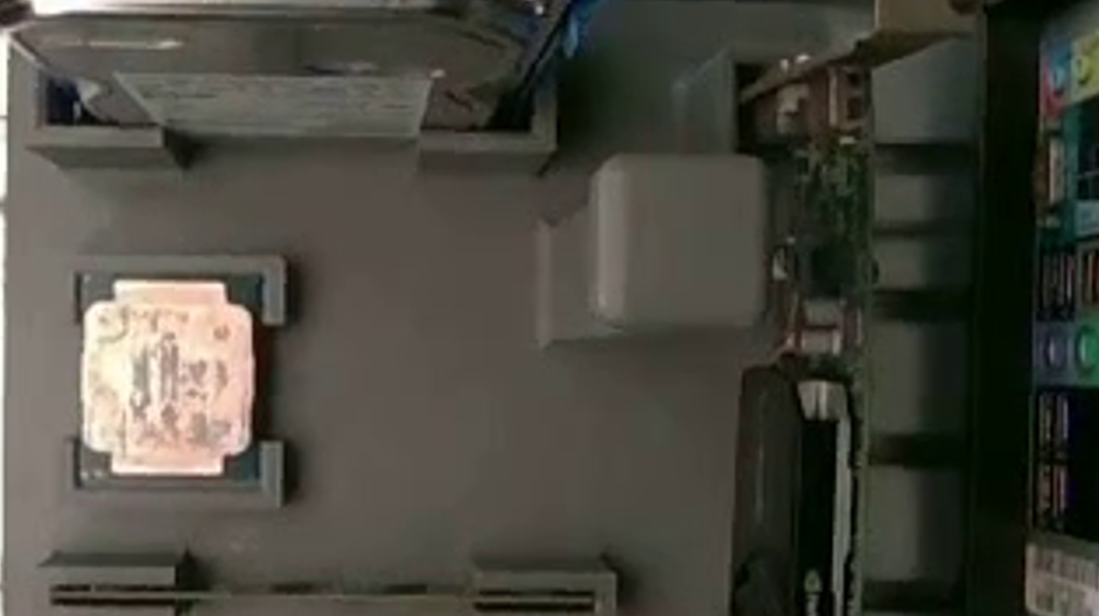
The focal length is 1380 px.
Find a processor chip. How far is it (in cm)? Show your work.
Location: (162, 341)
Edges: (168, 281), (168, 474)
Size in the image = 474 - 281 = 193 px
Actual size ≈ 4.9 cm
Depth = focal length × actual size / size in the image = 1380 × 4.9 / 193 = 35.0 cm
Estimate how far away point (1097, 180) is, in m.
0.325
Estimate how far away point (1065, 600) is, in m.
0.336
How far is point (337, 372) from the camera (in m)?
0.361
